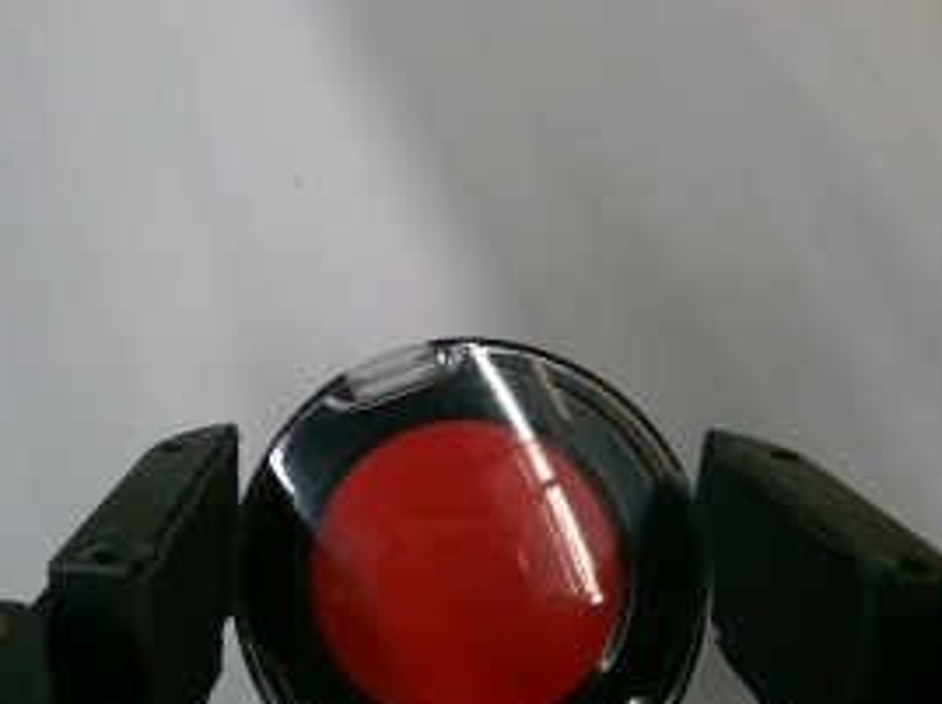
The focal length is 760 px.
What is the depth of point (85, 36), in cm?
17.8
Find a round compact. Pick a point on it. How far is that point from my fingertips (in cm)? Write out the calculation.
Where the fingertips would meet: pixel (451, 464), depth ≈ 11.2 cm
Round compact: pixel (471, 565), depth ≈ 8.3 cm
Ahead = object depth - fingertip depth = 8.3 - 11.2 = -2.9 cm
Right of the fingertips ≈ 0.0 cm
Down from the fingertips ≈ 0.9 cm
Distance = √(ahead² + right² + down²) = √((-2.9)² + 0.0² + 0.9²) = 3.0 cm
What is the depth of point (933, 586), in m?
0.064
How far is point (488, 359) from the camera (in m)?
0.087
